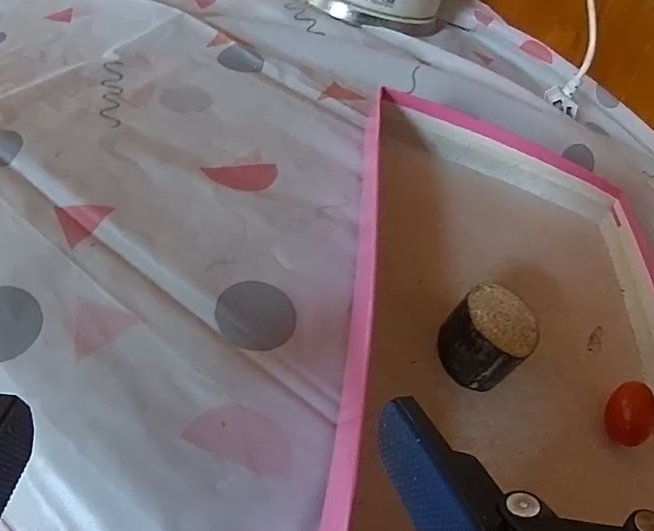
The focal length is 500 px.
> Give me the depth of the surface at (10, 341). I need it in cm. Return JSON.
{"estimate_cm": 14.2}
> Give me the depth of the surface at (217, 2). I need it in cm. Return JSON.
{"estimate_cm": 35.7}
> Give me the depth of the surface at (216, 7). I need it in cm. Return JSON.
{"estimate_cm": 35.3}
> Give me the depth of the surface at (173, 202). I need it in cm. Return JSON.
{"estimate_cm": 20.4}
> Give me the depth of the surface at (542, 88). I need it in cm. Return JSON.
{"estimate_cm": 44.0}
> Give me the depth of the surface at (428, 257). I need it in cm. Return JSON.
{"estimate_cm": 22.7}
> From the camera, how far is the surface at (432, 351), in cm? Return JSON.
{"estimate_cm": 19.4}
